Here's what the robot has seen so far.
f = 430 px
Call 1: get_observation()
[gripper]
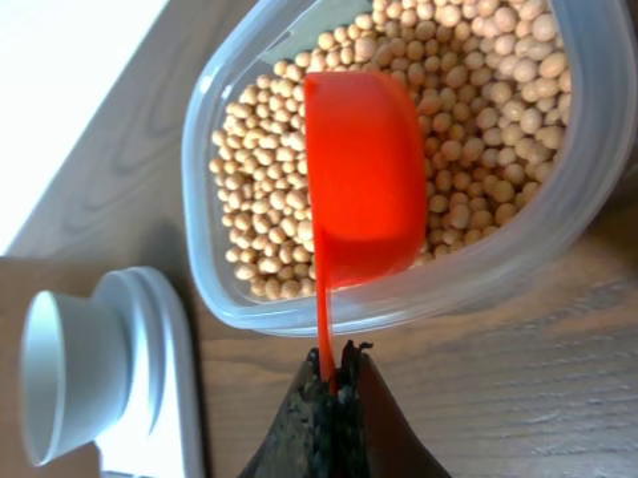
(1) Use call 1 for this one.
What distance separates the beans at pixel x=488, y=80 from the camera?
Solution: 13.2cm or so.
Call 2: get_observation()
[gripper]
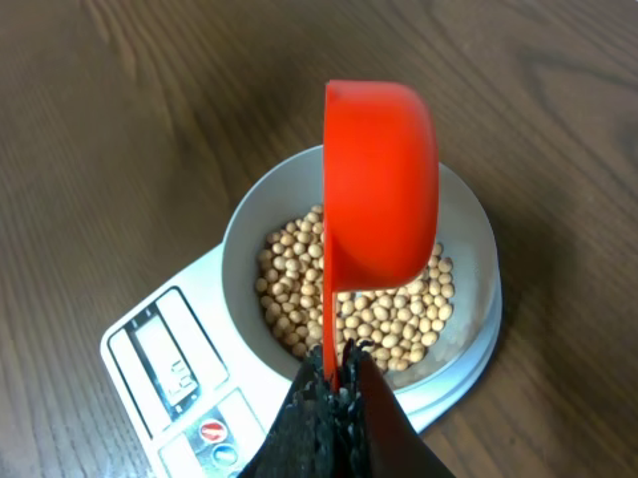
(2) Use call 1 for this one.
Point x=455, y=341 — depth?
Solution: Close to 17.6cm.
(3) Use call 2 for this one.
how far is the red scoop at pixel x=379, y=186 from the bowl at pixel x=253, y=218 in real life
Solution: Approximately 12.0cm.
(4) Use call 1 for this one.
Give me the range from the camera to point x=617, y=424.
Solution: Somewhere near 13.4cm.
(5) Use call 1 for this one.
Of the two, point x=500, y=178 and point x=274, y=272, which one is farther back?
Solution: I'd go with point x=274, y=272.
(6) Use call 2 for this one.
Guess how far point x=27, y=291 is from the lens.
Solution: It's about 30.1cm away.
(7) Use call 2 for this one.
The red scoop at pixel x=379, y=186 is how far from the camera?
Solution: Estimated at 10.2cm.
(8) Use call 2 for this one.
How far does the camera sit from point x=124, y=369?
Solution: 25.2cm.
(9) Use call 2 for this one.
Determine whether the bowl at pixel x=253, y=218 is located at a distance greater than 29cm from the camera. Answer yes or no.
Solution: No.
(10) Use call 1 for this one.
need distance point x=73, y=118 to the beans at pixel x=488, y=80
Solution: Estimated: 56.2cm.
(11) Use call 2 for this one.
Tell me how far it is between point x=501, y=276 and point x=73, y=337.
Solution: Roughly 27.5cm in a straight line.
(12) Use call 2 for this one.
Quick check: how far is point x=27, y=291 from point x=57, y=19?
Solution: Approximately 28.6cm.
